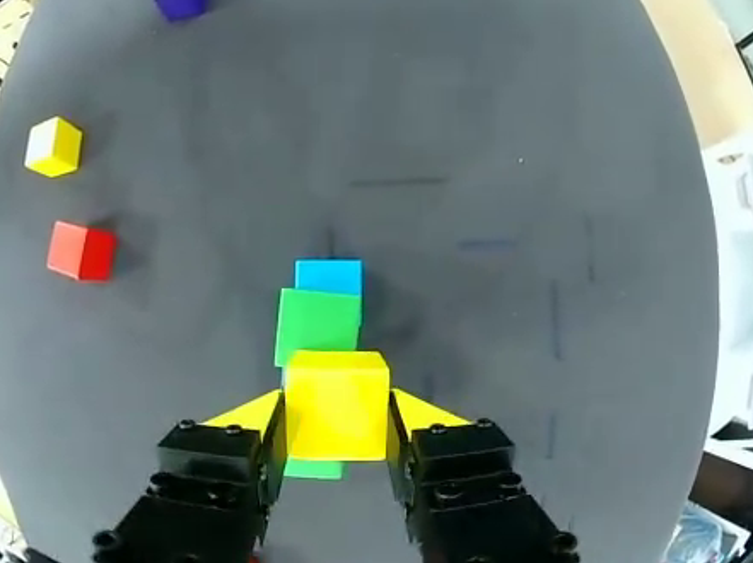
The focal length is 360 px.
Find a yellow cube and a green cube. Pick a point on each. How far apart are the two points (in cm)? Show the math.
Yellow cube: at (55, 140), depth: about 16.4 cm
Green cube: at (316, 319), depth: about 13.0 cm
Offset in the image plane: about 20.4 cm
Depth offset = 16.4 - 13.0 = 3.4 cm
Total distance = sqrt(offset in the image plane^2 + depth offset^2) = sqrt(20.4^2 + 3.4^2) = 20.7 cm
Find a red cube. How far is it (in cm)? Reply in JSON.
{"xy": [82, 251], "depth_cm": 15.9}
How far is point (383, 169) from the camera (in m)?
0.193
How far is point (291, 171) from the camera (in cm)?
19.2
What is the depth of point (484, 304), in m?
0.188
